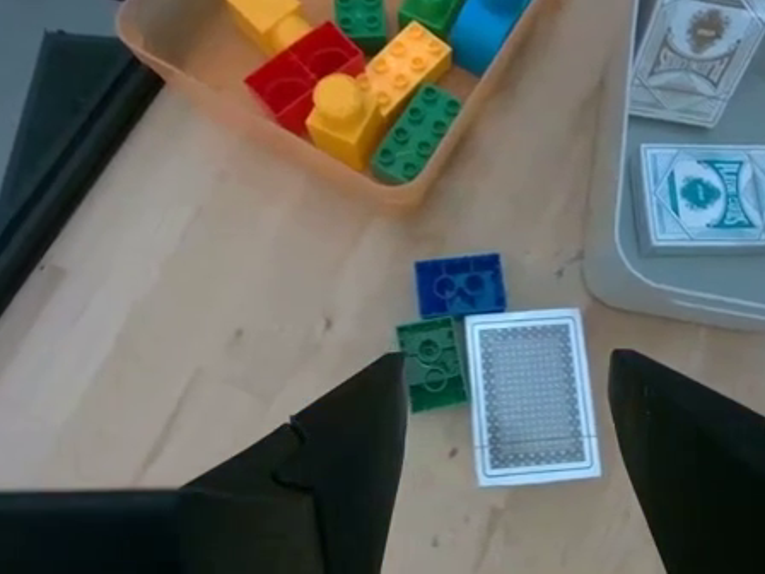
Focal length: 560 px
Would the claim that the blue brick at (460, 284) is larger than the white card at (535, 392) be incorrect for the real objects? Answer in JSON.
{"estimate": "yes"}
If the white card at (535, 392) were shoved to the right across the picture, would it head toward the edge or the middle? Answer in JSON.
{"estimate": "the edge"}
Centered and lined up on top of the blue brick at (460, 284), would the white card at (535, 392) extend past both ends of it? Answer in JSON.
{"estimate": "yes"}
